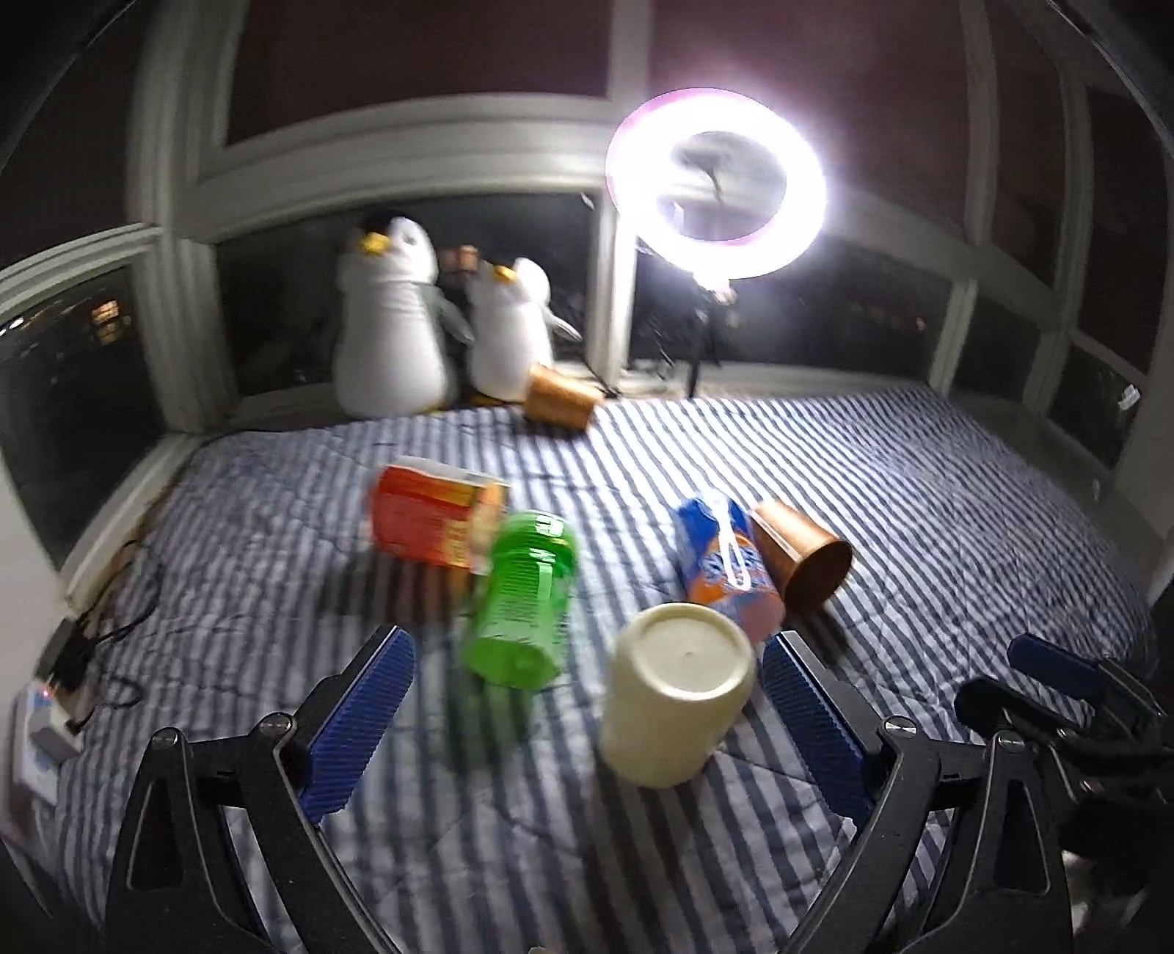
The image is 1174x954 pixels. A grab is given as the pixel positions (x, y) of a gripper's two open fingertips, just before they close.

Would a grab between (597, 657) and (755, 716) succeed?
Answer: Yes

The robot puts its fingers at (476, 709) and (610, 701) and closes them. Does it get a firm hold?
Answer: No

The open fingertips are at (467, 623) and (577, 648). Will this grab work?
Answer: Yes

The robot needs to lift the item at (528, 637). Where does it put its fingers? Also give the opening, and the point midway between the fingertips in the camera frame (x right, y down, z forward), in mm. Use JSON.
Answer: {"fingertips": [[472, 597], [584, 609]], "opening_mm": 80, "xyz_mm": [-43, 71, 306]}

